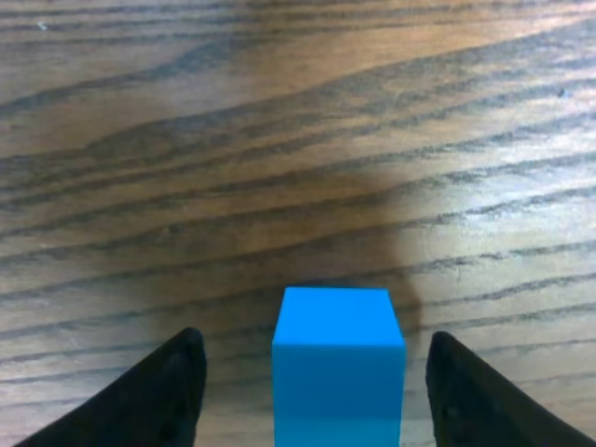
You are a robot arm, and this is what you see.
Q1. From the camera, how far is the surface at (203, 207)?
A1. 3.8 inches.

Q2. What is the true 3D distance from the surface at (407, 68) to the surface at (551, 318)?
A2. 2.8 inches.

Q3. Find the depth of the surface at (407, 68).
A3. 3.4 inches.

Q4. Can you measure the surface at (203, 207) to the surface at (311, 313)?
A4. 1.4 inches.

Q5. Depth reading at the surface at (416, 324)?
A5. 4.0 inches.

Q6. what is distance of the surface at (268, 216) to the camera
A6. 3.8 inches.

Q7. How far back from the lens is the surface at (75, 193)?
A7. 3.9 inches.

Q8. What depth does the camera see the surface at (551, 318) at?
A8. 3.9 inches.

